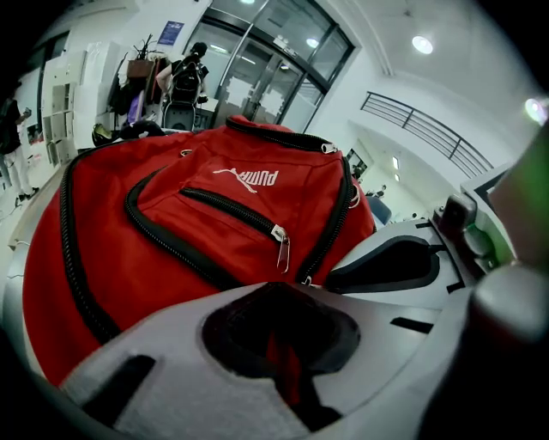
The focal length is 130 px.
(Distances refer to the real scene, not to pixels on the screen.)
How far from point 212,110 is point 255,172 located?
6.818 ft

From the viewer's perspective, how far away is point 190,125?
1.096 metres

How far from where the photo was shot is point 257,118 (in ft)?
8.683

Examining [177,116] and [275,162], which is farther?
[177,116]

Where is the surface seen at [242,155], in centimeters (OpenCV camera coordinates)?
(-5.0, -9.9, 18.6)

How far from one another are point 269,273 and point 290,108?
3987mm

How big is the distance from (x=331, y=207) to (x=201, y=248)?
0.135 meters

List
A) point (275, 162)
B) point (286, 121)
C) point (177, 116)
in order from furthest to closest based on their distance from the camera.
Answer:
point (286, 121), point (177, 116), point (275, 162)

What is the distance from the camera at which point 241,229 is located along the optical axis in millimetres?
121

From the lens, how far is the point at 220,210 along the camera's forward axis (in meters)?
0.126

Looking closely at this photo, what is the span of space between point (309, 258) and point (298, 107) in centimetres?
411.8

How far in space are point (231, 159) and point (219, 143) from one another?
4.5 cm

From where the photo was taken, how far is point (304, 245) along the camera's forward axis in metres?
0.122

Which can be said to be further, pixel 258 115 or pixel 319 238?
pixel 258 115

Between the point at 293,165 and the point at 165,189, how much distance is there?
16.4 cm

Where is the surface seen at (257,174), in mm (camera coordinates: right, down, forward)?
(-22, -58, 163)

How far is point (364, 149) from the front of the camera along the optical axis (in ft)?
15.776

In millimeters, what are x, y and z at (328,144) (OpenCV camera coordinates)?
(76, -106, 163)

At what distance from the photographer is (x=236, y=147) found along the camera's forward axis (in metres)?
0.189

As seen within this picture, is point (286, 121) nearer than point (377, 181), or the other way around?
point (286, 121)

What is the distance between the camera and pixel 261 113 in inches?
101.67

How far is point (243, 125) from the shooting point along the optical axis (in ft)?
0.583

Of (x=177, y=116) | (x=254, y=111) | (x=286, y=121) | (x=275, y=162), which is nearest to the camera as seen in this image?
(x=275, y=162)
